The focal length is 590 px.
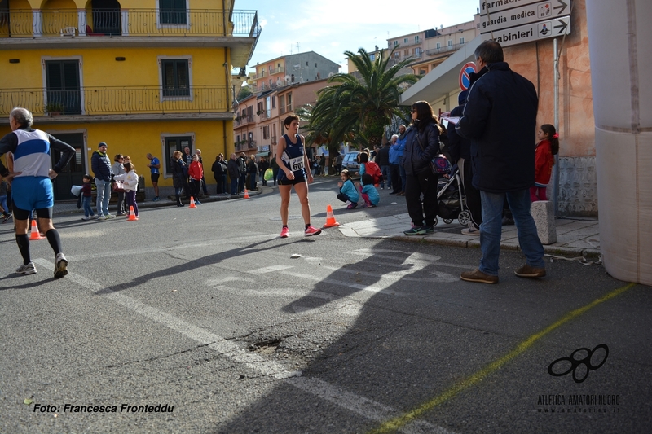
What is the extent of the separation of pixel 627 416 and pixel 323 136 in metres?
47.0

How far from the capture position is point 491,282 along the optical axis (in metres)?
5.61

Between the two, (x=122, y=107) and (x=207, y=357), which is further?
(x=122, y=107)

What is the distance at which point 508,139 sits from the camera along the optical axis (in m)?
5.45

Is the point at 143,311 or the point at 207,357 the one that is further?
the point at 143,311

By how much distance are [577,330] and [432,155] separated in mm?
4782

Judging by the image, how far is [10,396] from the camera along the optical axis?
335 centimetres

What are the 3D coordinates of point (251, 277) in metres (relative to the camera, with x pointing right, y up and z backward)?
(-0.83, -0.67, -6.52)

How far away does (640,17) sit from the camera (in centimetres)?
511

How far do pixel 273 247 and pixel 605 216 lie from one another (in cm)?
474

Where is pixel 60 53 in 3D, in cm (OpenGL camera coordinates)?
(-1343, 829, -2977)

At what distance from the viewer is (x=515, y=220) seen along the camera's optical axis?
571 centimetres

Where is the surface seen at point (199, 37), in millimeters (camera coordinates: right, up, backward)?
(-6510, 9252, -30203)

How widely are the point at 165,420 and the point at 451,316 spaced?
2.41 metres

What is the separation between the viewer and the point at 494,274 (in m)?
5.64

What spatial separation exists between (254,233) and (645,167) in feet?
23.3

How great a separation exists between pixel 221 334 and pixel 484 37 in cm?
823

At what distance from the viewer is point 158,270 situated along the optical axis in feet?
23.6

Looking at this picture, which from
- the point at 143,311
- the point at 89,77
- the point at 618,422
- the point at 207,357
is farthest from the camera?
the point at 89,77

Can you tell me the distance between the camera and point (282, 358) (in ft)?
12.5

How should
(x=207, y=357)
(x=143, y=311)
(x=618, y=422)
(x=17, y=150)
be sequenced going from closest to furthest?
1. (x=618, y=422)
2. (x=207, y=357)
3. (x=143, y=311)
4. (x=17, y=150)

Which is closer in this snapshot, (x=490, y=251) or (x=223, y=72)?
(x=490, y=251)

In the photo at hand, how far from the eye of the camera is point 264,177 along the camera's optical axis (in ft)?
109
